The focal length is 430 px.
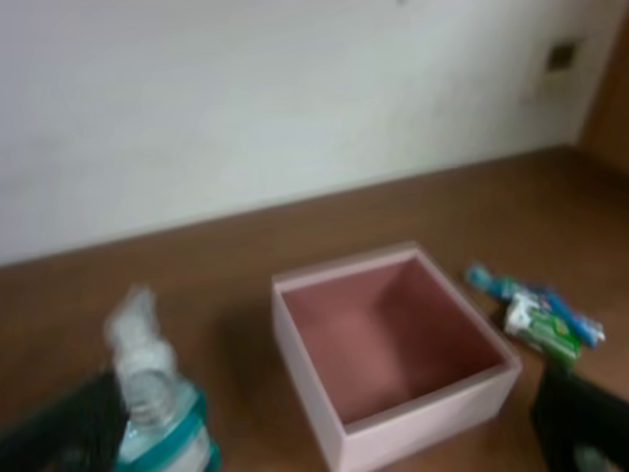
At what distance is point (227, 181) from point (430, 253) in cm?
34.8

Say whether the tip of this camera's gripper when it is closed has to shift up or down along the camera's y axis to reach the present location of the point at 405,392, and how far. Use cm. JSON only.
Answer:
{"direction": "down", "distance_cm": 14.2}

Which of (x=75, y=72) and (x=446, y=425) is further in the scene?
(x=75, y=72)

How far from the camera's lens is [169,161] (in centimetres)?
63.7

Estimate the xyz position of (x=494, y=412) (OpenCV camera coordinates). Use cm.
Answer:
(19.0, 18.6, 43.8)

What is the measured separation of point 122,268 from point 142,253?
0.037 metres

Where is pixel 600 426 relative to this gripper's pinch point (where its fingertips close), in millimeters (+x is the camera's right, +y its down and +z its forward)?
(46, -1, -25)

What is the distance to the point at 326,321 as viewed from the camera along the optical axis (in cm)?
54.5

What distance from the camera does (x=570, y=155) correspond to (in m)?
0.994

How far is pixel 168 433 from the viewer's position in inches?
11.73

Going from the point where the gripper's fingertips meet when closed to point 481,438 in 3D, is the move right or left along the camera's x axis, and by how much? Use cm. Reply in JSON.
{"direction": "right", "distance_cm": 17.0}

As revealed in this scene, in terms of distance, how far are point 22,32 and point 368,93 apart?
0.474 metres

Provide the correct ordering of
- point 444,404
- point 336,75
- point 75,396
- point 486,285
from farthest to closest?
point 336,75 → point 486,285 → point 444,404 → point 75,396

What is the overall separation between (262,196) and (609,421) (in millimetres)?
697

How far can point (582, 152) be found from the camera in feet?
3.292

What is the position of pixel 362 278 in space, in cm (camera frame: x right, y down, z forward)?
(5.9, 5.2, 51.8)

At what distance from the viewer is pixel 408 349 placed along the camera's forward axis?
520mm

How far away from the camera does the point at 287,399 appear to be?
46.3 centimetres

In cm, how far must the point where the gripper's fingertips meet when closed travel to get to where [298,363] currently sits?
35.4

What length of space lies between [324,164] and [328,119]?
0.083m

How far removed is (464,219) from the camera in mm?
756

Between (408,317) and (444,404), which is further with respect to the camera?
(408,317)

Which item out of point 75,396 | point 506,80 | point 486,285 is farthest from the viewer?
point 506,80

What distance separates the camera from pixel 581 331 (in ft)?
1.640

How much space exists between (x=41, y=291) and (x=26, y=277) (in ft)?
0.145

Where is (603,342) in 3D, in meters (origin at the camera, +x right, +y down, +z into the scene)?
(0.378, 0.140, 0.535)
